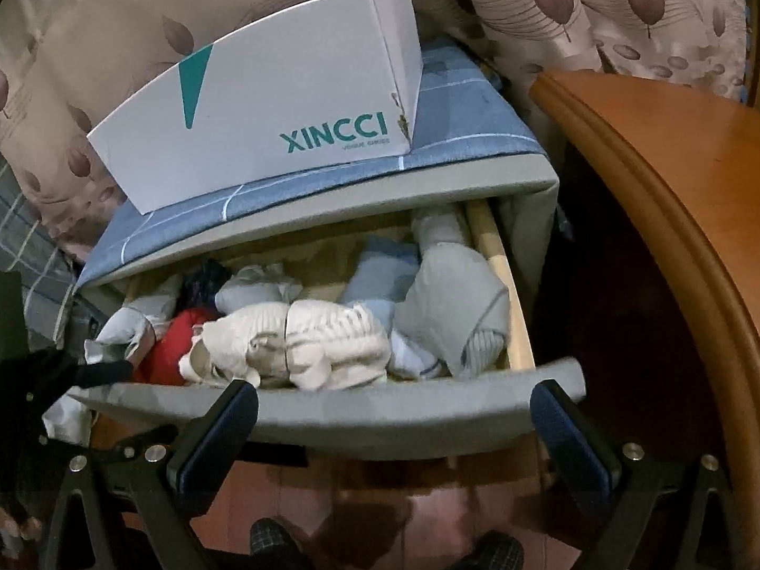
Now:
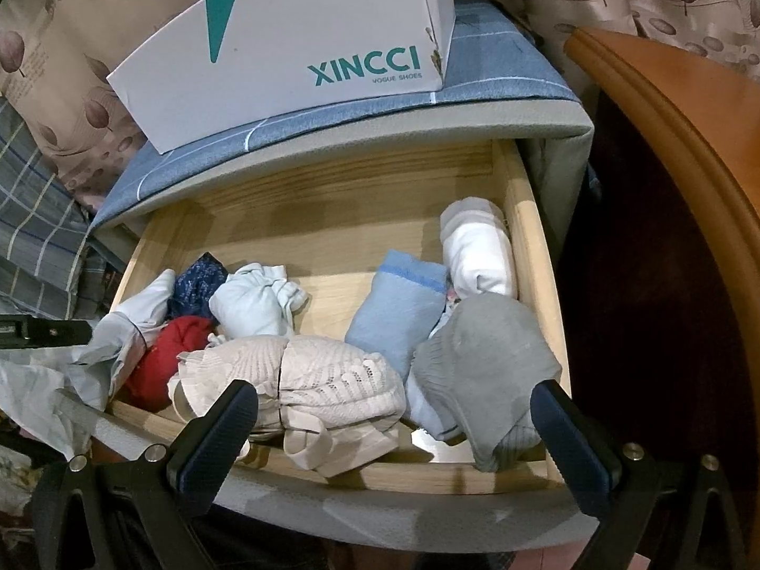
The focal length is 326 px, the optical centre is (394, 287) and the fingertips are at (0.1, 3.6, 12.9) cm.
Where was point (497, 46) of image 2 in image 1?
[464, 98]
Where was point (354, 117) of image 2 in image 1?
[326, 187]
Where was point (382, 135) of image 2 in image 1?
[354, 206]
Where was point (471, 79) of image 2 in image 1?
[438, 139]
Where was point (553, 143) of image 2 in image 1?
[520, 197]
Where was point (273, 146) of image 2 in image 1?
[250, 217]
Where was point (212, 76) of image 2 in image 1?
[188, 141]
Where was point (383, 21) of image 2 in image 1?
[350, 88]
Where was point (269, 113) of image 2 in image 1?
[245, 178]
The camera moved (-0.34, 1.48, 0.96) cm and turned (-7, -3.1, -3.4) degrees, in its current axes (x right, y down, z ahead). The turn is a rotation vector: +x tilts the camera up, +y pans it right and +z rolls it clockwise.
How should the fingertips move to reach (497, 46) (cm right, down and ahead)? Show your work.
In image 1: (464, 98)
Lens distortion: too large to triangulate
Estimated depth ≈ 20.9 cm
Right of the camera ≈ 8.8 cm
Down from the camera ≈ -20.3 cm
Offset = (right, down, depth) - fingertips = (8.8, -20.3, 20.9) - (0.1, 3.6, 12.9) = (8.7, -23.9, 8.0) cm
Would the fingertips close on that exact spot? no
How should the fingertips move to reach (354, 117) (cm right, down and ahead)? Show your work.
In image 1: (326, 187)
Lens distortion: too large to triangulate
Estimated depth ≈ 17.9 cm
Right of the camera ≈ -2.4 cm
Down from the camera ≈ -10.4 cm
Offset = (right, down, depth) - fingertips = (-2.4, -10.4, 17.9) - (0.1, 3.6, 12.9) = (-2.5, -14.0, 5.0) cm
Would the fingertips close on that exact spot? no
